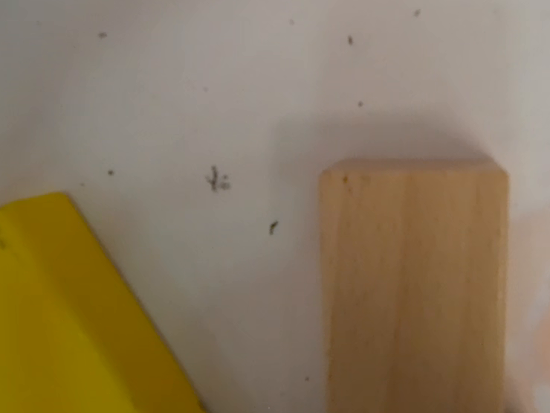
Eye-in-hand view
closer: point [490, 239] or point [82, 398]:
point [490, 239]
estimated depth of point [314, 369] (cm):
10.3
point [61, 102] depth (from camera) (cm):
11.0
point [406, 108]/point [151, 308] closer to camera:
point [406, 108]
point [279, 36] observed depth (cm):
9.2
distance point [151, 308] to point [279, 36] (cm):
5.7
